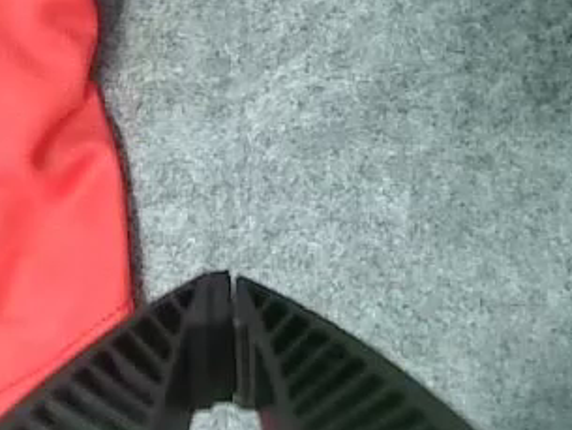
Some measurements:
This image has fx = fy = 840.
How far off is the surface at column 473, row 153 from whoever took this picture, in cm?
22.2 cm.
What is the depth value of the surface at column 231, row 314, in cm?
12.4 cm.
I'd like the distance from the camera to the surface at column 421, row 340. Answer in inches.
9.1 in.
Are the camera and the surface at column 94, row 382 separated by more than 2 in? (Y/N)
Y.
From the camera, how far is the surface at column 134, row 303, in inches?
9.6 in.
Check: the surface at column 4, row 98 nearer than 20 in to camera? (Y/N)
Y.
